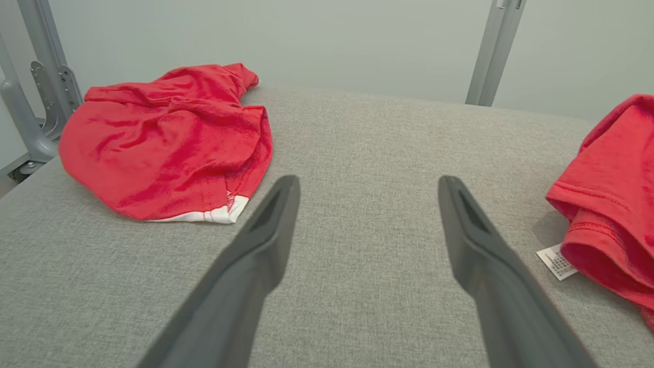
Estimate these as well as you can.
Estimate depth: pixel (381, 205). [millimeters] About 287 millimeters
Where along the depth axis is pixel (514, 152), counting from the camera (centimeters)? About 36.2 centimeters
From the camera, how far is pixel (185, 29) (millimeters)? About 784 millimeters
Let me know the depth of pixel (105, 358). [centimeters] About 19.9 centimeters
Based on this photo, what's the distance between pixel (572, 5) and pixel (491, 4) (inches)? About 6.7 inches
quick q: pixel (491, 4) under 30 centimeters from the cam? No
